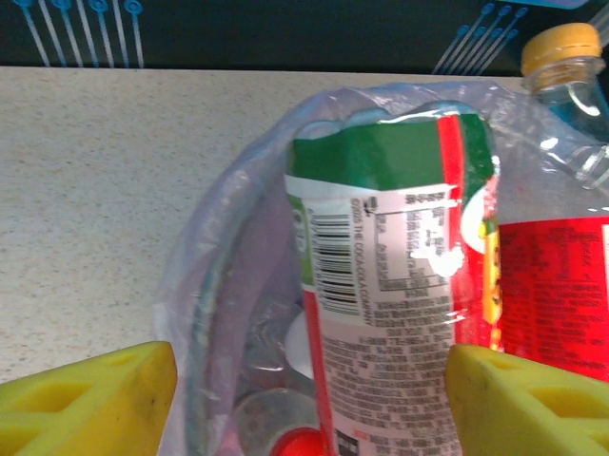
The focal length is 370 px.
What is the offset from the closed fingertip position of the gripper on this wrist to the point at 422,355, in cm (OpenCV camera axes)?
(2.9, -0.1, 0.1)

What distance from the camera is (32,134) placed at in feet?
1.371

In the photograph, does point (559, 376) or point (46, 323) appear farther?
point (46, 323)

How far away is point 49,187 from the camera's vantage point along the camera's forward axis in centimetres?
39.8

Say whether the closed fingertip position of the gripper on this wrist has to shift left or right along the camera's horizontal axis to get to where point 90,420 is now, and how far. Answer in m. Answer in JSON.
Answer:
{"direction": "left", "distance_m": 0.036}

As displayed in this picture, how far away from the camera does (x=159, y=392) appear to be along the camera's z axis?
84 mm

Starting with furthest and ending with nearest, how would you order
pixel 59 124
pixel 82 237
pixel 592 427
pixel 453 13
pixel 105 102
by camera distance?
pixel 453 13
pixel 105 102
pixel 59 124
pixel 82 237
pixel 592 427

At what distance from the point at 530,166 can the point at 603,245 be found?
2.71 inches

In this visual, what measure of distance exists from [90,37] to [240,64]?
19.2 cm

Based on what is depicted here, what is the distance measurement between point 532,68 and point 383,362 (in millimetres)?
163

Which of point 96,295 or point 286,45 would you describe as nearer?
point 96,295

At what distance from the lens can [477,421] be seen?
0.250 feet

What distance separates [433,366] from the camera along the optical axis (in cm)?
9.4

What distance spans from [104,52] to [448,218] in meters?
0.525

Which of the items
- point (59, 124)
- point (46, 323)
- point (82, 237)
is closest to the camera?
point (46, 323)

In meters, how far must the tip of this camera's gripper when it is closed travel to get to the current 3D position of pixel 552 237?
0.116

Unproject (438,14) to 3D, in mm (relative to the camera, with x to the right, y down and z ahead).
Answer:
(206, -327, 563)

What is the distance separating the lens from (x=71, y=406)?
62 millimetres

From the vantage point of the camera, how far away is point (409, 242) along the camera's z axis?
91 millimetres

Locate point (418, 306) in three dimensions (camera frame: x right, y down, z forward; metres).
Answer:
(0.028, 0.020, 0.092)

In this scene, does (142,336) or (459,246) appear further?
(142,336)

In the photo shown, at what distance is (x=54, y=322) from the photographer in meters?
0.347

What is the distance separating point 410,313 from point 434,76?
685 mm

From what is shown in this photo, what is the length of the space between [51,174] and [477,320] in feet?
1.494

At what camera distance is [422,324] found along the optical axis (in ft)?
0.305

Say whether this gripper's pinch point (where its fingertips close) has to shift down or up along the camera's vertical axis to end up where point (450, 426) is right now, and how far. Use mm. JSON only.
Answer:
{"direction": "down", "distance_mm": 18}

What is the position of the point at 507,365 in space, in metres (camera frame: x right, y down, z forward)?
(0.042, 0.029, 0.077)
